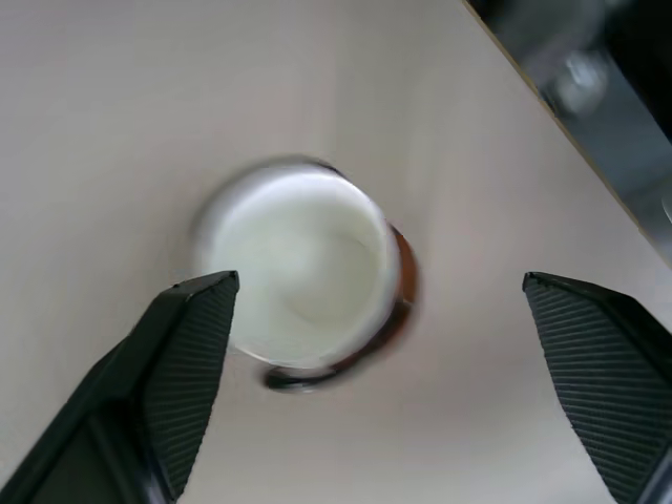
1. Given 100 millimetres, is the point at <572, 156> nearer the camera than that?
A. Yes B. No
B.
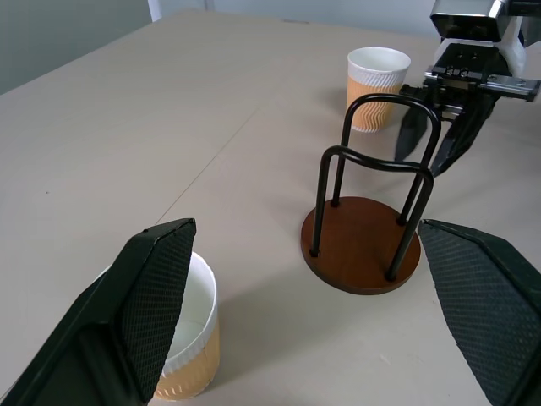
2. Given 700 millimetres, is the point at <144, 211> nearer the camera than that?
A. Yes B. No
A.
